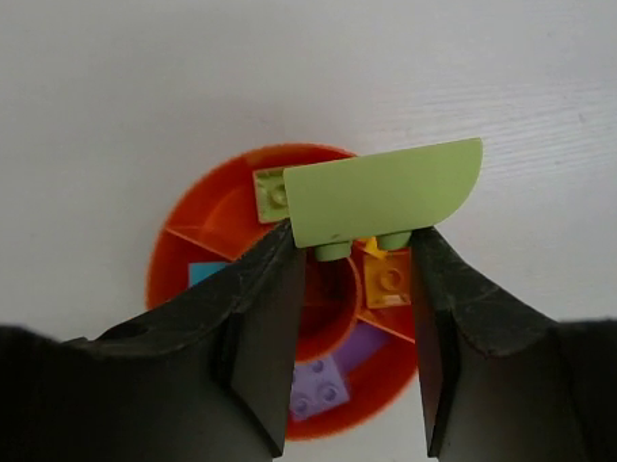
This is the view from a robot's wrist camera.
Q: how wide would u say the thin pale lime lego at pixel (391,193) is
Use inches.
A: The thin pale lime lego at pixel (391,193): about 0.9 inches.
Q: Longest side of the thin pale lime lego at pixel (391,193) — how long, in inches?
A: It comes to about 1.7 inches.
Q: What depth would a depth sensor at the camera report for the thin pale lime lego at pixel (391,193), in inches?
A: Depth: 4.9 inches.
